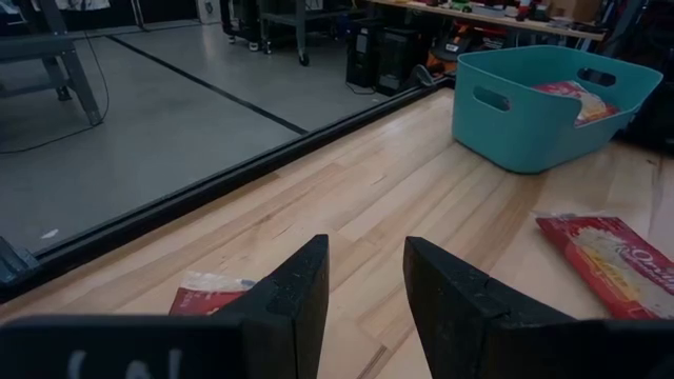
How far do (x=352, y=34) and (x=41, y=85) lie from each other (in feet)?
7.586

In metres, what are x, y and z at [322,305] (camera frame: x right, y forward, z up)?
(-0.004, 0.089, -0.030)

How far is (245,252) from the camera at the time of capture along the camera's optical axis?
318 mm

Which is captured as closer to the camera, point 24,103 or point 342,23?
point 24,103

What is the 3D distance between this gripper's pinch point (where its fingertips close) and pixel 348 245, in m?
0.229

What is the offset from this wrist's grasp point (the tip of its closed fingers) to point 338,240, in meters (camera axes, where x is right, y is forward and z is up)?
(-0.011, 0.231, -0.029)

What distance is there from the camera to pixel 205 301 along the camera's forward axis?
263 millimetres

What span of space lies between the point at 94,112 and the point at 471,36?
2681 millimetres

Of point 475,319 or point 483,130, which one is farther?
point 483,130

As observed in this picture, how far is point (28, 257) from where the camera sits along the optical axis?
0.268 meters

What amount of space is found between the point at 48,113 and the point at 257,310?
9.880ft

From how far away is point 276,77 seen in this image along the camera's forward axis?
10.569ft

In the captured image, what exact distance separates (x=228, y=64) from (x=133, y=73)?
854 millimetres

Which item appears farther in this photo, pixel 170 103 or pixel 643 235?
pixel 170 103

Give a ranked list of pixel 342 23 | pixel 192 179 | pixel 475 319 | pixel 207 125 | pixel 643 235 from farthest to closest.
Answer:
pixel 342 23
pixel 207 125
pixel 192 179
pixel 643 235
pixel 475 319

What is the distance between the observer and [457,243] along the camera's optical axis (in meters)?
0.349

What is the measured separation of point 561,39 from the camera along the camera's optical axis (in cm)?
210.8

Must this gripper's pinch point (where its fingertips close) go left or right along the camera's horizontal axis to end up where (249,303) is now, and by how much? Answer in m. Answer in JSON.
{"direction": "left", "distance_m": 0.027}

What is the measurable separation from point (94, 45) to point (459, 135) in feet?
14.763

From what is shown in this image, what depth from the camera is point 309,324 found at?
7.1cm

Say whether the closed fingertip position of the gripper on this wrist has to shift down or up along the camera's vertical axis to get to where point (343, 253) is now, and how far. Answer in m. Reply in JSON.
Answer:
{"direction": "down", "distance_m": 0.039}

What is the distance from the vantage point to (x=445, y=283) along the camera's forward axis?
74 mm

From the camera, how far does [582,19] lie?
2.050 meters

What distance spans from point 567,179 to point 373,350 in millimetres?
381

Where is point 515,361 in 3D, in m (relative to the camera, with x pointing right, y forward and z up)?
(0.027, 0.051, -0.026)

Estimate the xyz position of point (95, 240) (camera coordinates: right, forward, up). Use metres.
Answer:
(-0.210, 0.290, -0.041)

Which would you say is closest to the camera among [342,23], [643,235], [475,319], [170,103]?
[475,319]
